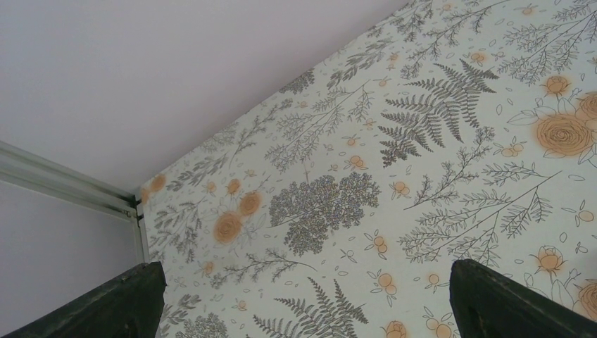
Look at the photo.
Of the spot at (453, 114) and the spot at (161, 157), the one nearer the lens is the spot at (453, 114).
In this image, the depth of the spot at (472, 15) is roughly 37.2 cm.
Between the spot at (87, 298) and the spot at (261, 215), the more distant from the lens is the spot at (261, 215).
